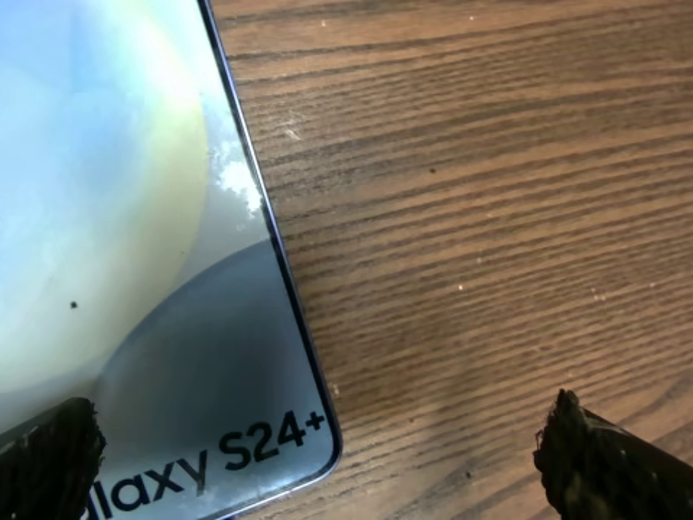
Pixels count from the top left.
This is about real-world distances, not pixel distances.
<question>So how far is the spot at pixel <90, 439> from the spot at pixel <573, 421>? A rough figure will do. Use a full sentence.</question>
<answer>The spot at pixel <573, 421> lies at a distance from the spot at pixel <90, 439> of about 10 centimetres.</answer>
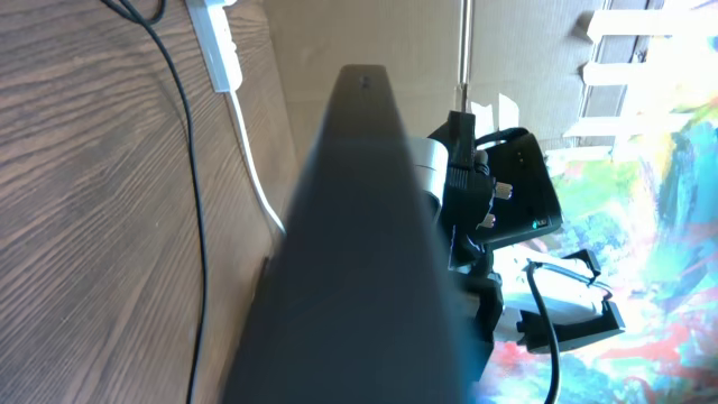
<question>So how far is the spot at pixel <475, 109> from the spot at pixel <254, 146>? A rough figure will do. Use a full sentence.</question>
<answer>The spot at pixel <254, 146> lies at a distance from the spot at pixel <475, 109> of about 58 centimetres.</answer>
